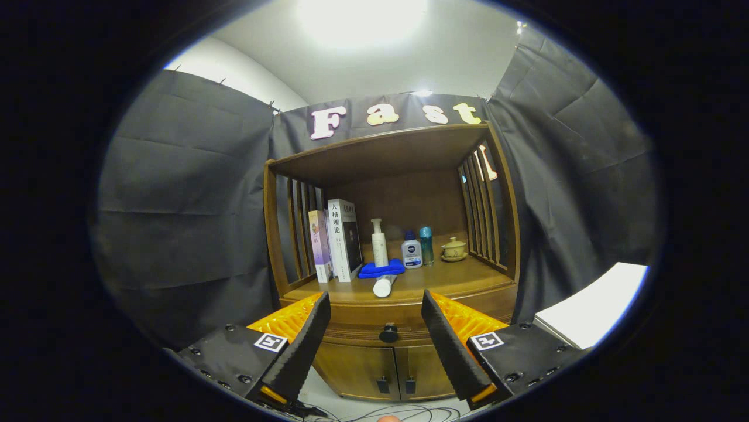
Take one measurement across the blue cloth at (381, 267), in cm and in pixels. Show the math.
Physical span ≈ 12.5 cm
Edges: (359, 271), (402, 265)
Apparent span = √((402 − 359)² + (271 − 265)²) = 43 px
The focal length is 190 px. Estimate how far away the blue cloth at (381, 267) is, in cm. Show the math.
Distance = focal length × physical span / apparent span = 190 × 12.5 / 43 = 55.2 cm
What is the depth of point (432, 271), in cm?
51.4
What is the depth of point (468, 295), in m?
0.320
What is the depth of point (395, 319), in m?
0.333
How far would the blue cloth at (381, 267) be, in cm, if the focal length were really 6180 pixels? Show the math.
Distance = focal length × physical span / apparent span = 6180 × 12.5 / 43 = 1796.5 cm
